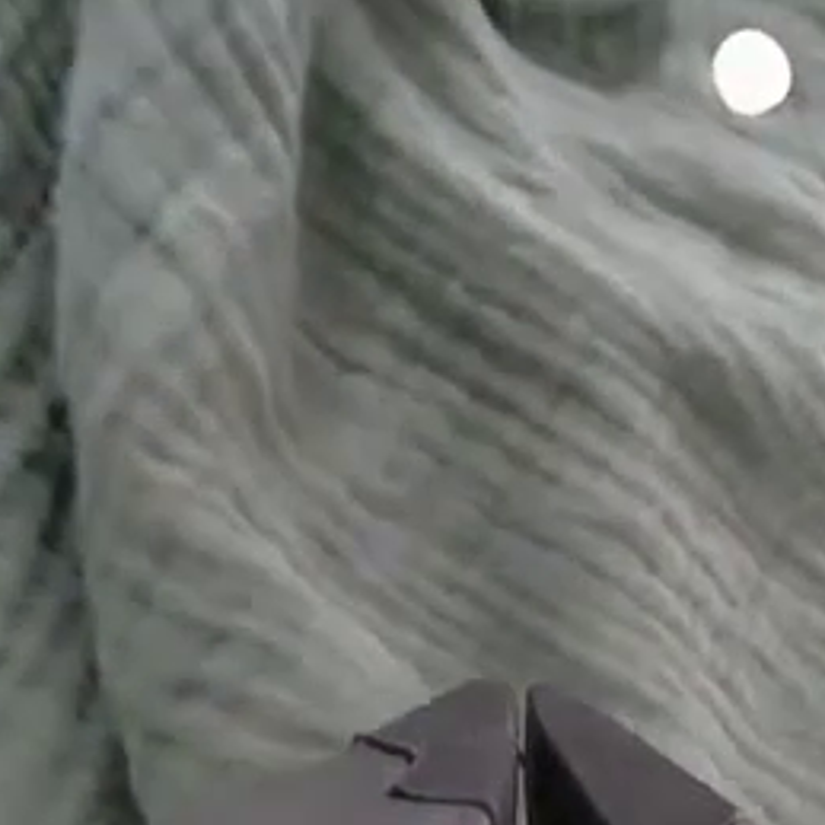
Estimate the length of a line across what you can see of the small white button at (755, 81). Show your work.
Actual span ~ 1.3 cm
Opposite edges: (733, 37), (770, 111)
Span in pixels = sqrt((770 - 733)**2 + (111 - 37)**2) = 83 px
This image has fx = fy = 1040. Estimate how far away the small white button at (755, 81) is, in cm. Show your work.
Depth = focal length * actual span / span in pixels = 1040 * 1.3 / 83 = 16.3 cm
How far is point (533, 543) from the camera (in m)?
0.138
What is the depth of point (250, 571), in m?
0.118
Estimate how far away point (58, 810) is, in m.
0.121
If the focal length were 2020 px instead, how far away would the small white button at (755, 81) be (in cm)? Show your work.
Depth = focal length * actual span / span in pixels = 2020 * 1.3 / 83 = 31.6 cm
